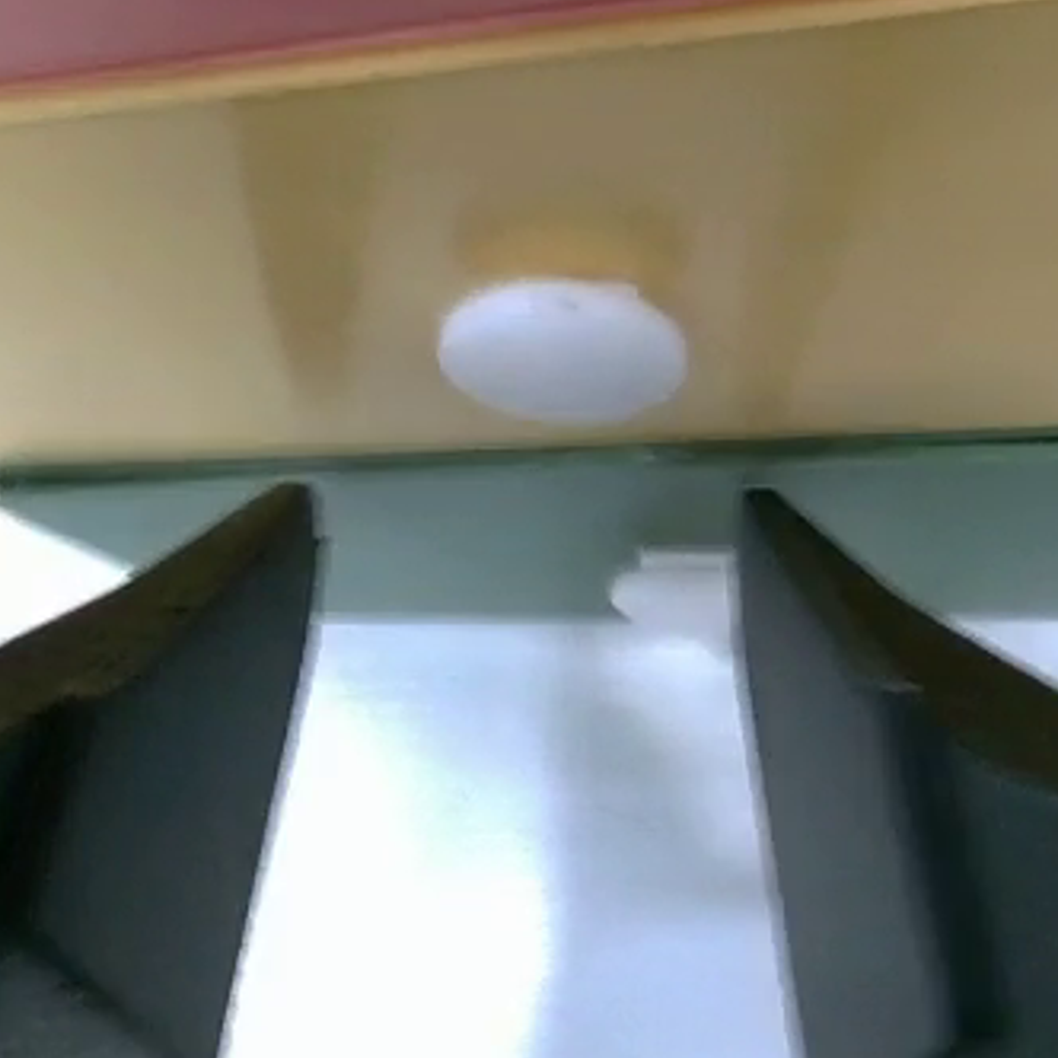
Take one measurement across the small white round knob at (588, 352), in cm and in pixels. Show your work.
Physical span ≈ 2.1 cm
Edge pixels: (440, 342), (685, 359)
Span in pixels = √((685 - 440)² + (359 - 342)²) = 246 px
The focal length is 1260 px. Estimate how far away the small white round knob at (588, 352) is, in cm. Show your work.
Distance = focal length · physical span / span in pixels = 1260 · 2.1 / 246 = 10.8 cm
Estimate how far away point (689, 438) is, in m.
0.14
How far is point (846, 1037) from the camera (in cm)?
9.0
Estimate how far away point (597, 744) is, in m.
0.20
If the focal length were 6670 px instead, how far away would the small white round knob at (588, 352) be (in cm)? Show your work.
Distance = focal length · physical span / span in pixels = 6670 · 2.1 / 246 = 56.9 cm
